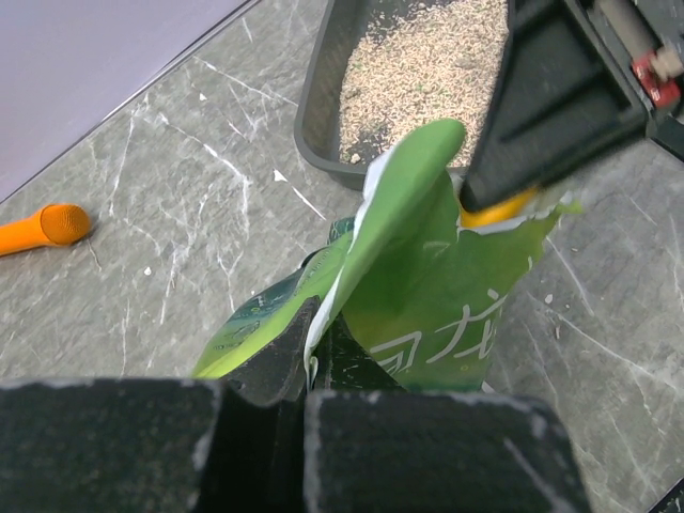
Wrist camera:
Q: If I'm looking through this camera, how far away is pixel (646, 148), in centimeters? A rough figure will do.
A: Depth: 36 cm.
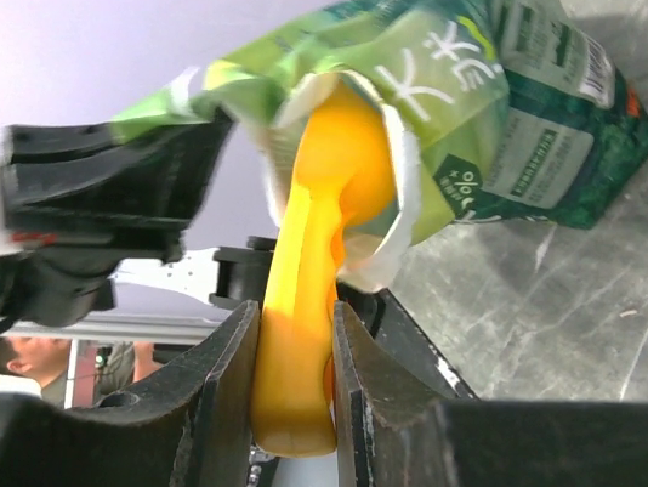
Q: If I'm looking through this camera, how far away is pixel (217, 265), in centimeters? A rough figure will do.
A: Depth: 51 cm.
